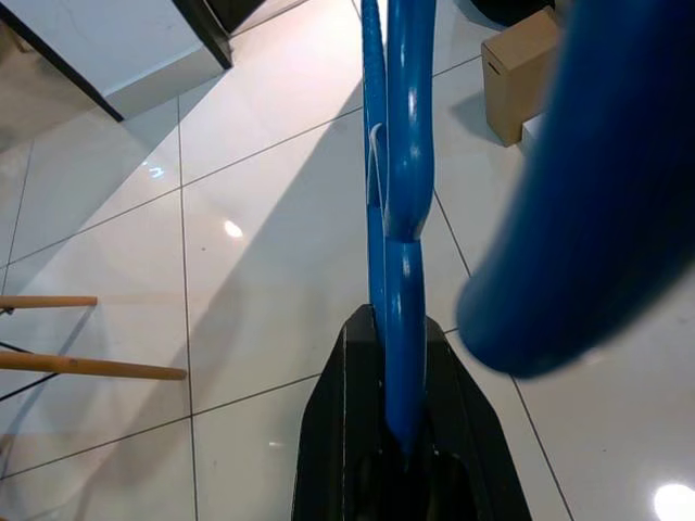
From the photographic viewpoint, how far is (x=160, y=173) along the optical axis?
115.3 centimetres

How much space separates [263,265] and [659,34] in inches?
35.00

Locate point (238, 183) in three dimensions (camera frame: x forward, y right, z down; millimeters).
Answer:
(1049, -272, -163)

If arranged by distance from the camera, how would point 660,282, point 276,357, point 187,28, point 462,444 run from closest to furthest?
point 462,444 < point 660,282 < point 276,357 < point 187,28

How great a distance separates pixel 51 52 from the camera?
110.1 cm

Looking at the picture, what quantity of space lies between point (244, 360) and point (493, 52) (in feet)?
2.338

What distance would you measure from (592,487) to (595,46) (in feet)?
2.267

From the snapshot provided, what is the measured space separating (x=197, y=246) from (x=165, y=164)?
30.2 cm

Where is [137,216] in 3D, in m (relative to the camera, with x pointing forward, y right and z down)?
(1.114, -0.550, -0.091)

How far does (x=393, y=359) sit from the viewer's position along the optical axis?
0.219ft

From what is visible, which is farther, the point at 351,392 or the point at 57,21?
the point at 57,21

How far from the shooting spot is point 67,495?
85.9cm

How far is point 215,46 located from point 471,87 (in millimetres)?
717

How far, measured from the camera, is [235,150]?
3.603 ft

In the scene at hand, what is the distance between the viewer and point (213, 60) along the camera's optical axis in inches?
47.98

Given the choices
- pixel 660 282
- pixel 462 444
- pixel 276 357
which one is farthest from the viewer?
pixel 276 357

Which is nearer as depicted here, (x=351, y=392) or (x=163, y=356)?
(x=351, y=392)

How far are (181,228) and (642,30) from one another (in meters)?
1.075

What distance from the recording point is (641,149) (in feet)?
0.277

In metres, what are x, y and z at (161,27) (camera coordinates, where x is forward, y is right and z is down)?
(1.115, -0.490, -0.574)

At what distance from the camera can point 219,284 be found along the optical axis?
0.947 meters

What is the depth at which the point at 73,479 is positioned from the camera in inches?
34.22

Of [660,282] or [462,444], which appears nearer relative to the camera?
[462,444]
